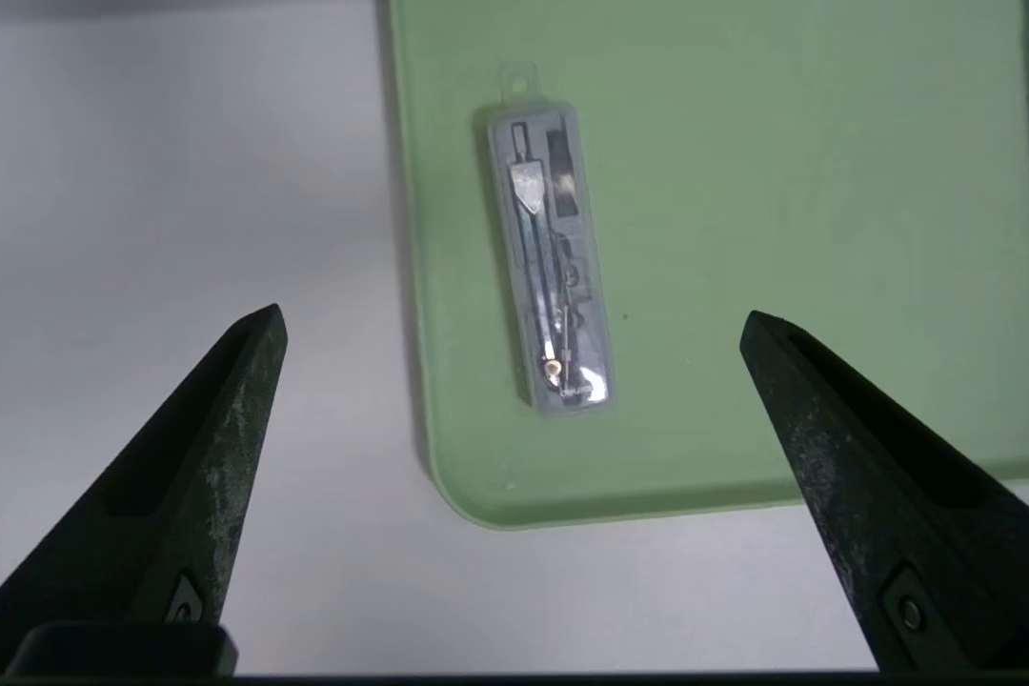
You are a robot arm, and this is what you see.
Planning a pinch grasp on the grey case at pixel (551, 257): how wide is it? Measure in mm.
~36 mm
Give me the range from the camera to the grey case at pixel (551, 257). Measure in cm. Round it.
~25 cm
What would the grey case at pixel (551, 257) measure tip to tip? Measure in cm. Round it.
~12 cm
